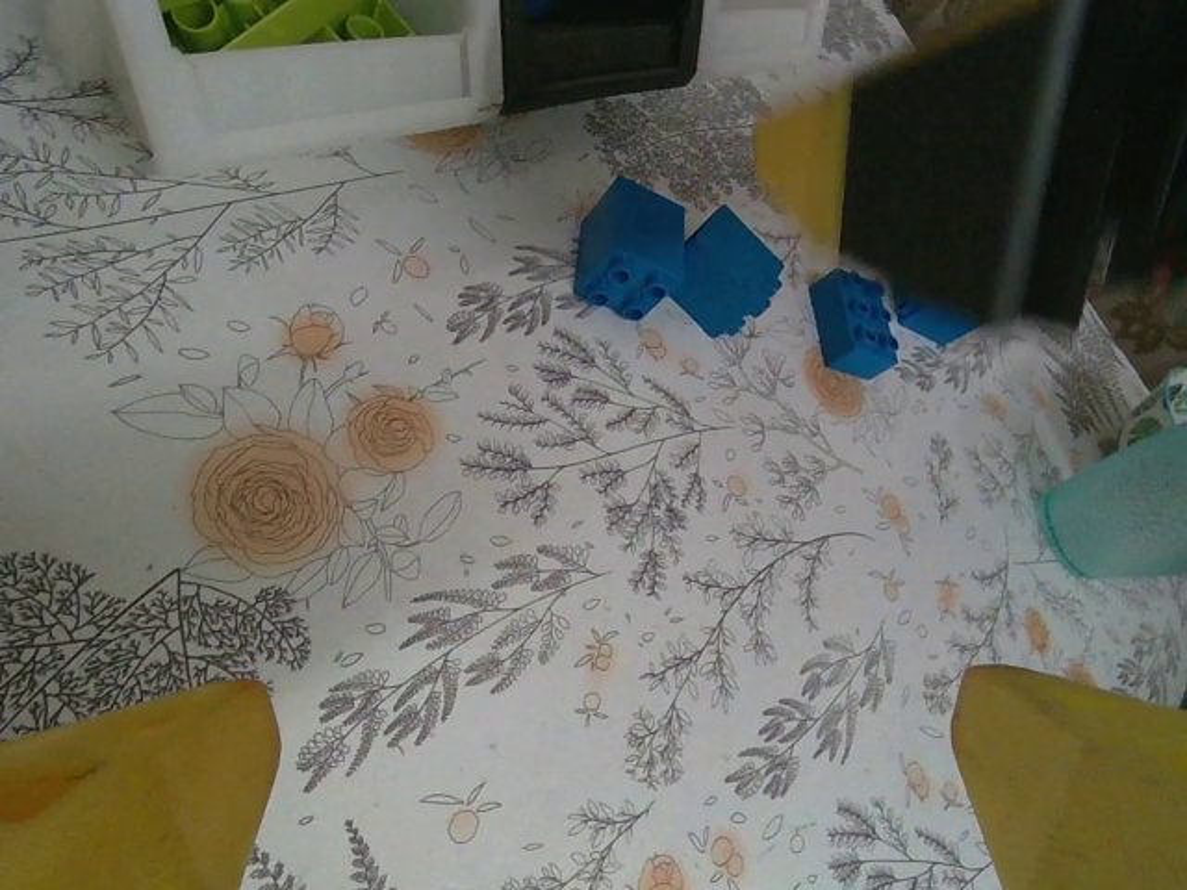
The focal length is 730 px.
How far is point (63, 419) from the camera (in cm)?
18.3
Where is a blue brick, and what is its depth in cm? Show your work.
Pixel: (731, 269)
Edges: (688, 240), (761, 313)
Size in pixels = sqrt((761 - 688)^2 + (313 - 240)^2) = 103 px
Real size: about 4.2 cm
Depth = focal length * real size / size in pixels = 730 * 4.2 / 103 = 29.8 cm
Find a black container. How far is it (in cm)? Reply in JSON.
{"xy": [570, 50], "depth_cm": 28.0}
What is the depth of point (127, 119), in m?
0.22
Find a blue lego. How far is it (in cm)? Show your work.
Pixel: (633, 232)
Edges: (605, 304), (659, 196)
Size in pixels = sqrt((659 - 605)^2 + (304 - 196)^2) = 121 px
Real size: about 4.8 cm
Depth = focal length * real size / size in pixels = 730 * 4.8 / 121 = 29.0 cm
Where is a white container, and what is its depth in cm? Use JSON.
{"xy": [212, 110], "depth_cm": 19.3}
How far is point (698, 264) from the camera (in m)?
0.30
